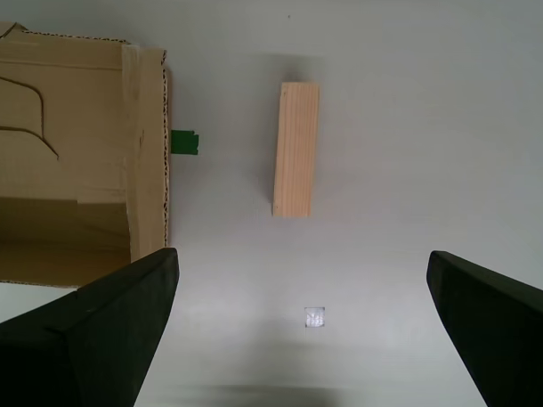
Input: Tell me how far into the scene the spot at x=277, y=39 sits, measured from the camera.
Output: ~35.9 cm.
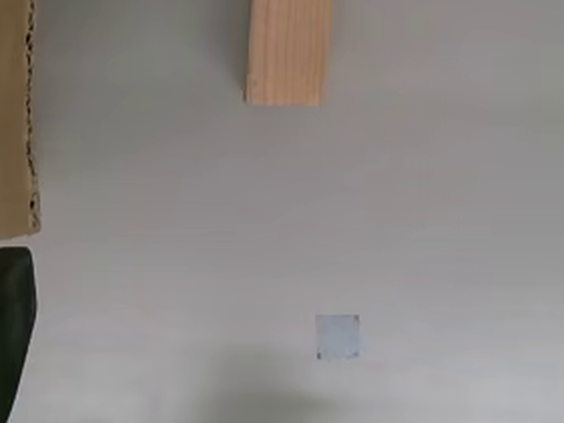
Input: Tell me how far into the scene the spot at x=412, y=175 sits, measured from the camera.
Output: ~42.6 cm.
